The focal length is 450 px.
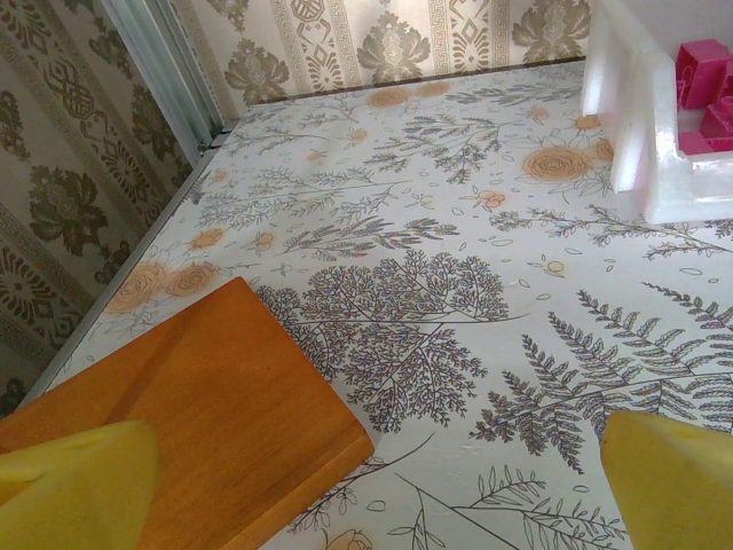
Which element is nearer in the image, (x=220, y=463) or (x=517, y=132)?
(x=220, y=463)

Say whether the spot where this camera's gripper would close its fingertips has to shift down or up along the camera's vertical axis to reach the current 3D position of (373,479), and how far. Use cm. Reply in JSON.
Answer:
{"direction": "down", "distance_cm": 4.3}

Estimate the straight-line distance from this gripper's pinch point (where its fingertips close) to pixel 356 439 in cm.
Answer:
7.4

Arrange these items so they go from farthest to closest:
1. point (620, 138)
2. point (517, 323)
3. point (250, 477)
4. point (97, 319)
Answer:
point (97, 319)
point (620, 138)
point (517, 323)
point (250, 477)

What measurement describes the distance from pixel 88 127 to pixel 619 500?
1.406ft

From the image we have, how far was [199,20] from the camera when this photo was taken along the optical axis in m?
0.421

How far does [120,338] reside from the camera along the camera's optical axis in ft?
0.829

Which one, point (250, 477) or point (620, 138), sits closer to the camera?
point (250, 477)

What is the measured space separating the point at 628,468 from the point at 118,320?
10.58 inches

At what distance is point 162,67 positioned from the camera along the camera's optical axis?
42.8 centimetres

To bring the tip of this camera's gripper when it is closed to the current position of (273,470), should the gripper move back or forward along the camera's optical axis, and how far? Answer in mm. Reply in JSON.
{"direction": "forward", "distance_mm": 67}

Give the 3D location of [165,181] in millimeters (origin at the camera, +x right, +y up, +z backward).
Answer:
(-208, 95, -450)

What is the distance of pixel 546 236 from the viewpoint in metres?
0.241

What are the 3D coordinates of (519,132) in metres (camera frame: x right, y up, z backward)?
(0.107, 0.103, -0.319)

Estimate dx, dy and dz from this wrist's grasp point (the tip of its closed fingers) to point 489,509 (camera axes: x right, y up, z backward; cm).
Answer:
(4.0, -4.7, -6.0)

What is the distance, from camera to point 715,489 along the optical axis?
0.212ft

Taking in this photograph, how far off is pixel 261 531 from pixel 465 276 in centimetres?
14.7

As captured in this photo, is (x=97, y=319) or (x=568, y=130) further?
(x=568, y=130)

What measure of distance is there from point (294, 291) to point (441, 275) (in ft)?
0.268

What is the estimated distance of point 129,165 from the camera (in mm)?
406

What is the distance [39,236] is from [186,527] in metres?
0.270

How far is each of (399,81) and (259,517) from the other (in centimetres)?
39.8

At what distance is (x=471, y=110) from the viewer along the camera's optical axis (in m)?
0.356

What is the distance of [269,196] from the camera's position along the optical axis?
327mm

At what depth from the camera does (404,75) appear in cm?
43.0

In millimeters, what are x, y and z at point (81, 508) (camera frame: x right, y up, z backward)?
(-47, -38, -72)

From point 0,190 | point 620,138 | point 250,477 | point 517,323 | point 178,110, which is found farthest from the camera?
point 178,110
